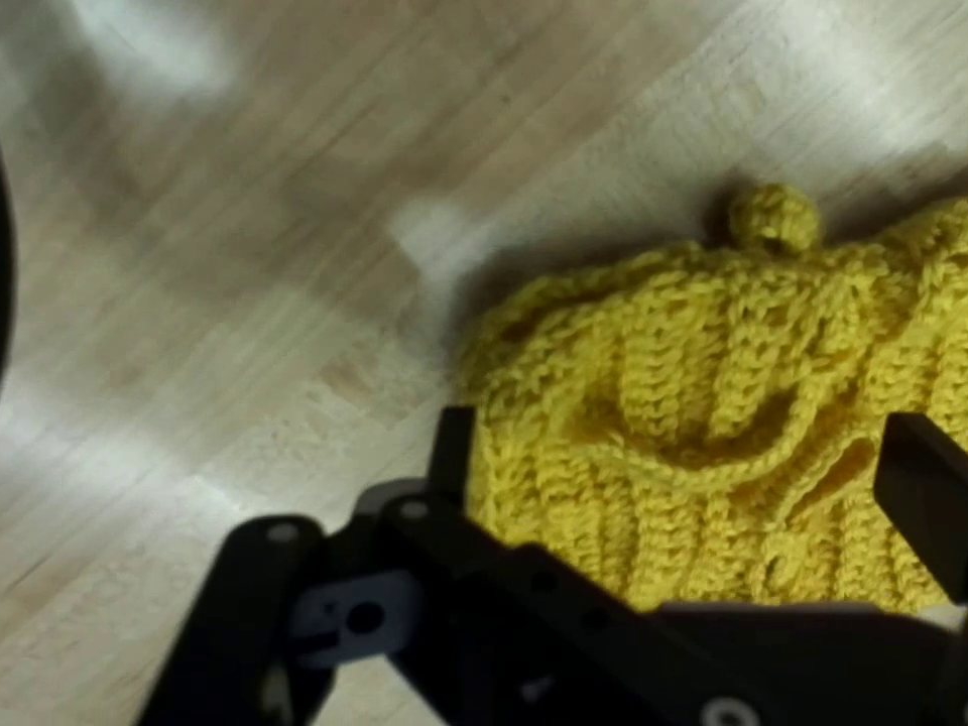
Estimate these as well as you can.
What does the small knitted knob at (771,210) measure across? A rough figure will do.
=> roughly 0.02 m
